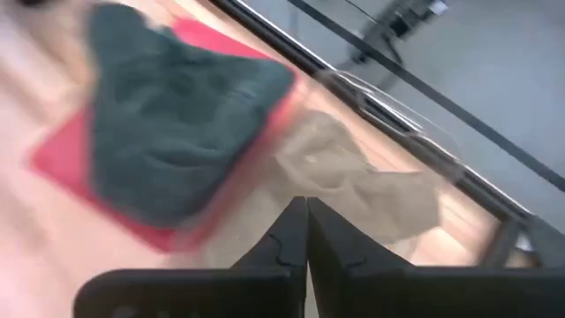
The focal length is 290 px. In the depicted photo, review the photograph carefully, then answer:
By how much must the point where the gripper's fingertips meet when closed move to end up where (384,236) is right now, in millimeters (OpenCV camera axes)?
(79, 47, 138)

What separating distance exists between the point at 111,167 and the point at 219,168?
10.4 cm

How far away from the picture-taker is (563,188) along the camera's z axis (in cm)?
140.7

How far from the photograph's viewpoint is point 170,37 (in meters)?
0.278

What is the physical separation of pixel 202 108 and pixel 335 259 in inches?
9.70

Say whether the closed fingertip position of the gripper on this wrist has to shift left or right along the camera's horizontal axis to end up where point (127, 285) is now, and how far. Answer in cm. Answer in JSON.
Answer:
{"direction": "left", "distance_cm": 2.9}

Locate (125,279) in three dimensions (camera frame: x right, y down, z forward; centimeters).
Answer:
(-1.9, 1.4, 3.4)

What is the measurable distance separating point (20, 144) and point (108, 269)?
20.2cm

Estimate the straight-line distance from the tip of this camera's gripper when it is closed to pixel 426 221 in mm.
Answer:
184

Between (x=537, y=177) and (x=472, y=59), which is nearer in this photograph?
(x=537, y=177)

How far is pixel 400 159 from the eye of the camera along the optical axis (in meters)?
0.383

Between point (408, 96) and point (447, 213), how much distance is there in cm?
137.9

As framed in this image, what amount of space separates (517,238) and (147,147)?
41.7 centimetres

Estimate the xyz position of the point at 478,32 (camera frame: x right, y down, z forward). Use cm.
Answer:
(128.0, -83.3, 184.0)

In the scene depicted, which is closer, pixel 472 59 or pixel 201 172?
pixel 201 172

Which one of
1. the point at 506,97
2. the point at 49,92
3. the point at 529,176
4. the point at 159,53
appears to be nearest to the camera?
the point at 159,53

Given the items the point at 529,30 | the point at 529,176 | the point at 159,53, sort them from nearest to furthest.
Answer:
1. the point at 159,53
2. the point at 529,176
3. the point at 529,30

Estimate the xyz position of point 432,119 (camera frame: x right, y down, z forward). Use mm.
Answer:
(805, -219, 1526)

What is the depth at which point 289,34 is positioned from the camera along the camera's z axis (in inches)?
17.59

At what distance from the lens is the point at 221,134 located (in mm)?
262

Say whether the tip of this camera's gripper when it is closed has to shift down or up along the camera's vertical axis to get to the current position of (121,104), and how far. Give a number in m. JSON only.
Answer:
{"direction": "up", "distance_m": 0.064}

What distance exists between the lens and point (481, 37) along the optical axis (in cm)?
181.9

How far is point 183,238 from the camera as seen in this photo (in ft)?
0.972

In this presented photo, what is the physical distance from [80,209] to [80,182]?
43 millimetres

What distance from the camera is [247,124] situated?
265mm

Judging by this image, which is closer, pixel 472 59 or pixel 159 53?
pixel 159 53

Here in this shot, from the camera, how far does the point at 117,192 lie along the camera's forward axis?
0.277 meters
